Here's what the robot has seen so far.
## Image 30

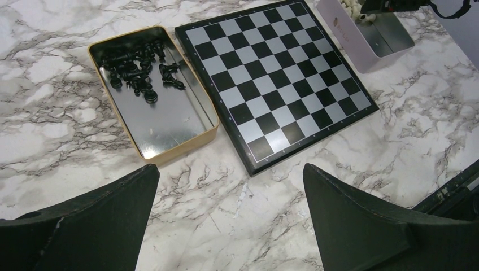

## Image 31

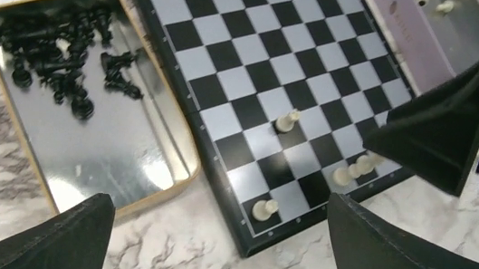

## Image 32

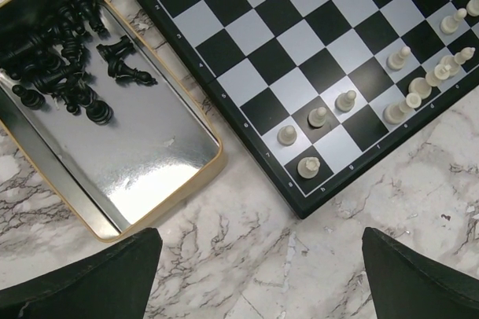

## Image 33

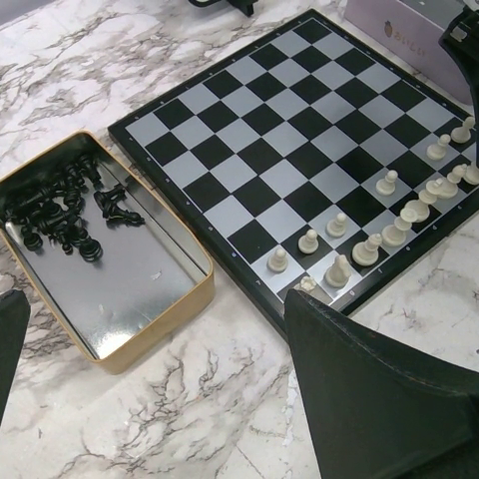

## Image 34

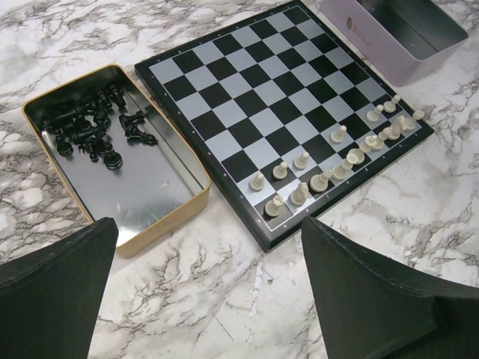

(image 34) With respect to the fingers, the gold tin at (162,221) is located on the left.
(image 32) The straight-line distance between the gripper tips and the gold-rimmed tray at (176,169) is 17.2cm.
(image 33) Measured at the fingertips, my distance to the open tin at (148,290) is 22.2cm.
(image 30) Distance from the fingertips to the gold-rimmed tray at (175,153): 20.6cm.
